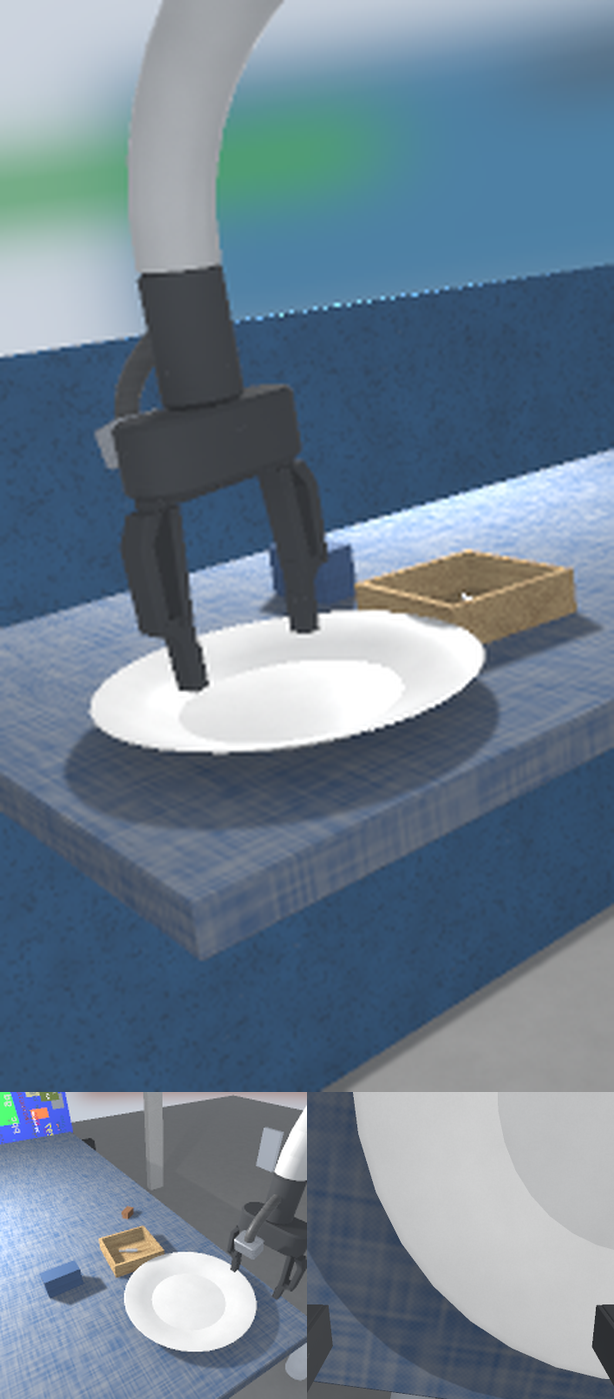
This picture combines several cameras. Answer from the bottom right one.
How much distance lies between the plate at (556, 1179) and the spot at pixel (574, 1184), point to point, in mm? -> 8mm
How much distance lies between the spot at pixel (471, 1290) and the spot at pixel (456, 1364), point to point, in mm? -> 54mm
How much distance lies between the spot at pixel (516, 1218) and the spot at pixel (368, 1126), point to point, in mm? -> 72mm
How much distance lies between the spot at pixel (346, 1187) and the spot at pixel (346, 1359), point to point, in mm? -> 87mm
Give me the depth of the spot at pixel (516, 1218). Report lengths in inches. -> 7in
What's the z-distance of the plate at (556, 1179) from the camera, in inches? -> 7in
